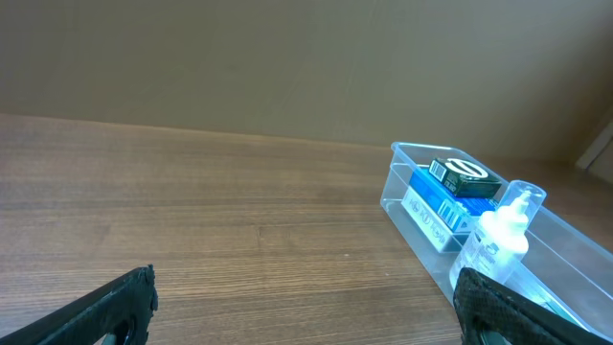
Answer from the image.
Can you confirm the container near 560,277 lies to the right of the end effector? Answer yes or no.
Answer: Yes
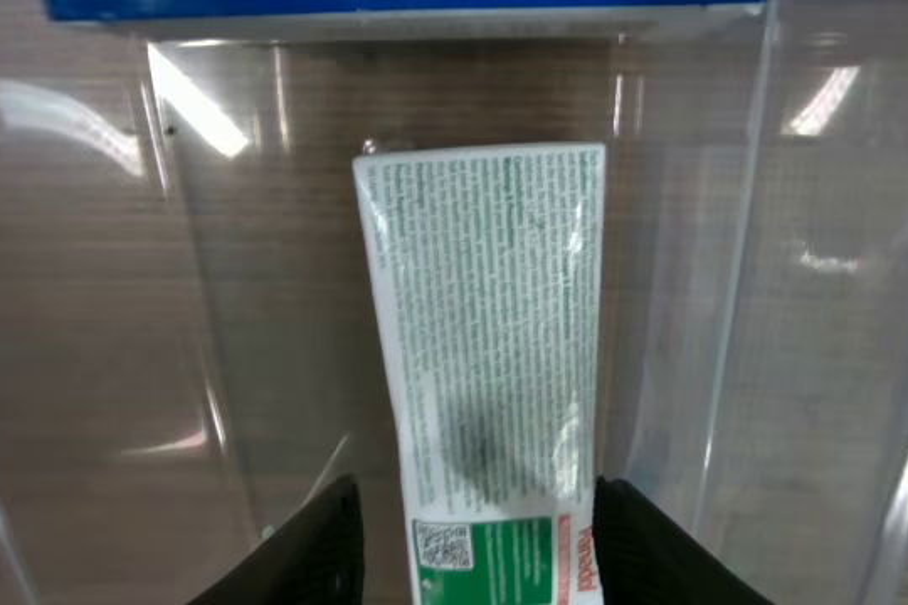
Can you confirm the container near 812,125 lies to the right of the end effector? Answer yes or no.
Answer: Yes
